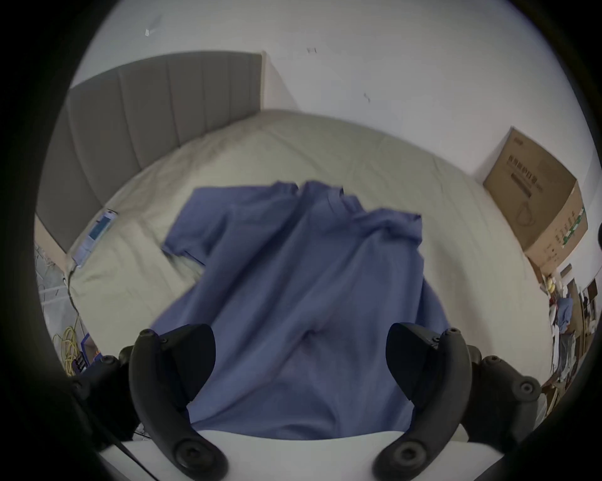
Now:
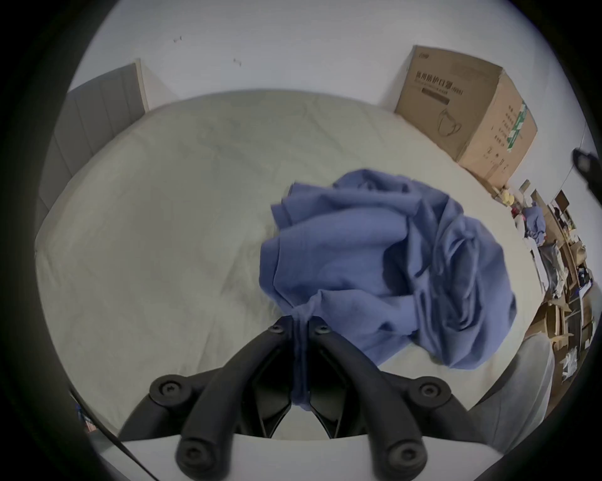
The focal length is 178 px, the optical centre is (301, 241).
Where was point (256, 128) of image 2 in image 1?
[421, 197]
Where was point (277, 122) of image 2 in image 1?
[431, 193]
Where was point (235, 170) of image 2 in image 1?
[430, 247]
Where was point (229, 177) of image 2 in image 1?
[429, 253]
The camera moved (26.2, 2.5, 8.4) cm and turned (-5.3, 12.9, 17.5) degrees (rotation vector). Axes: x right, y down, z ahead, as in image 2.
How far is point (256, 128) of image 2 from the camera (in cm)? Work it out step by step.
Match in image 1: (421, 197)
Lens distortion: too large to triangulate
Depth by eye ~ 33.2 cm
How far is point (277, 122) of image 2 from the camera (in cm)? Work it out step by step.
Match in image 1: (431, 193)
Lens distortion: too large to triangulate
Depth by eye ~ 36.3 cm
